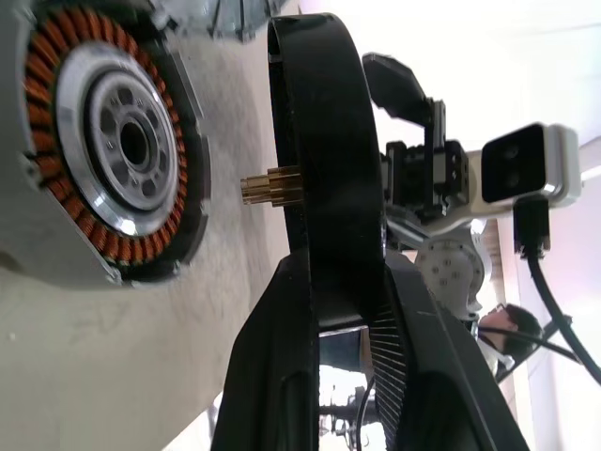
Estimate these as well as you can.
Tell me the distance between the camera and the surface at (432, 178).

Approx. 21.8 cm.

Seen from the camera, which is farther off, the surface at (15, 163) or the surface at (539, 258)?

The surface at (539, 258).

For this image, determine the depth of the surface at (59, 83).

Approx. 9.6 cm.

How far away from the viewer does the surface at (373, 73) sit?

Approx. 19.8 cm.

